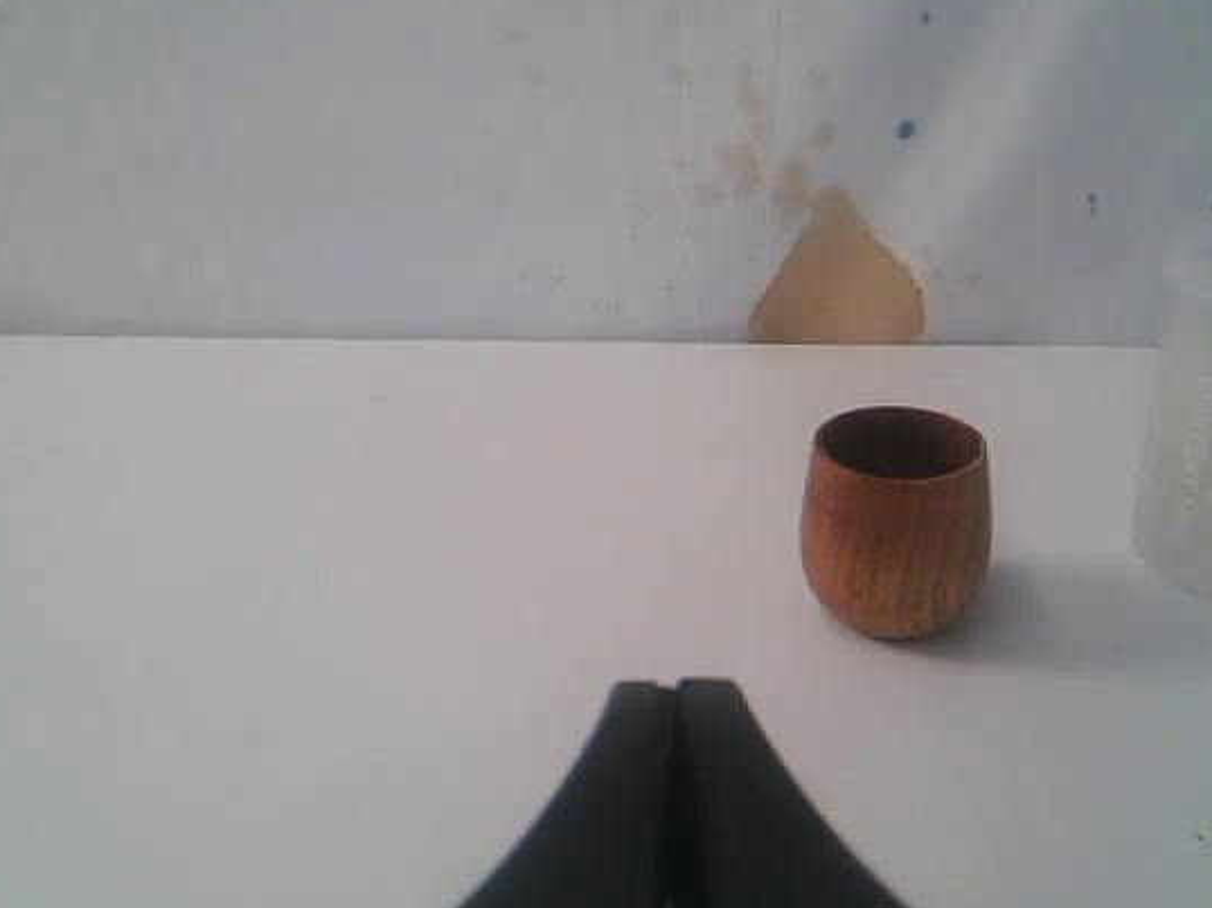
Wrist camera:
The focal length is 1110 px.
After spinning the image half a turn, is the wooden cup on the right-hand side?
no
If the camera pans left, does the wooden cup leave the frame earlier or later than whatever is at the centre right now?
earlier
